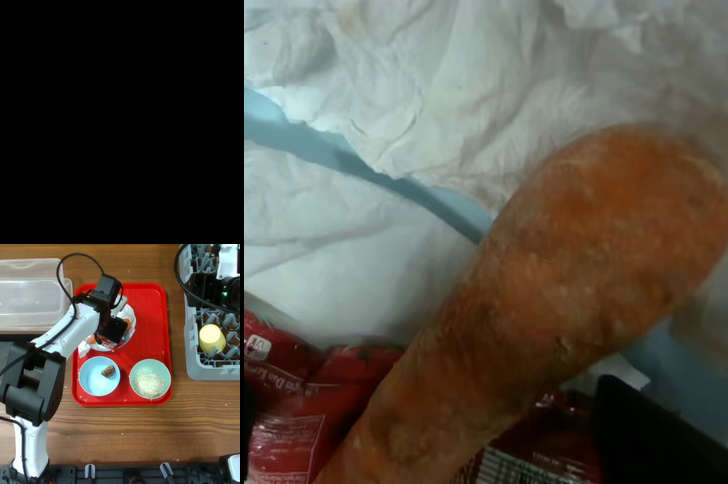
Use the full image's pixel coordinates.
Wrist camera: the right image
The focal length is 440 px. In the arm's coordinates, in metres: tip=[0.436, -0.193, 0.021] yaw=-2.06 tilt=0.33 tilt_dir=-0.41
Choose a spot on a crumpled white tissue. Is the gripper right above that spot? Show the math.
Crumpled white tissue: at (266, 202)
Spot straight below the gripper: (421, 398)
Error right in the picture ≈ -0.038 m
Error up in the picture ≈ 0.042 m
Picture right, in the arm's axes = (cos(yaw), sin(yaw)) = (cos(-2.06), sin(-2.06)) = (-0.470, -0.883)
Picture up, in the arm's axes = (-sin(yaw), cos(yaw)) = (0.883, -0.470)
Move = error right · picture right + error up · picture up = -0.038 · (-0.470, -0.883) + 0.042 · (0.883, -0.470) = (0.055, 0.014) m
New position = tip + move = (0.436, -0.193) + (0.055, 0.014) = (0.491, -0.179) m
Distance to move = √(0.055² + 0.014²) = 0.057 m
Lined up (within 0.02 m)? 0.057 ≥ 0.02, so no
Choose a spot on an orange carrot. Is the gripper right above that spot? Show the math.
Orange carrot: at (574, 296)
Spot straight below the gripper: (421, 398)
Error right in the picture ≈ 0.027 m
Error up in the picture ≈ 0.028 m
Picture right, in the arm's axes = (cos(yaw), sin(yaw)) = (cos(-2.06), sin(-2.06)) = (-0.470, -0.883)
Picture up, in the arm's axes = (-sin(yaw), cos(yaw)) = (0.883, -0.470)
Move = error right · picture right + error up · picture up = 0.027 · (-0.470, -0.883) + 0.028 · (0.883, -0.470) = (0.012, -0.037) m
New position = tip + move = (0.436, -0.193) + (0.012, -0.037) = (0.448, -0.230) m
Distance to move = √(0.012² + (-0.037)²) = 0.039 m
Lined up (within 0.02 m)? 0.039 ≥ 0.02, so no
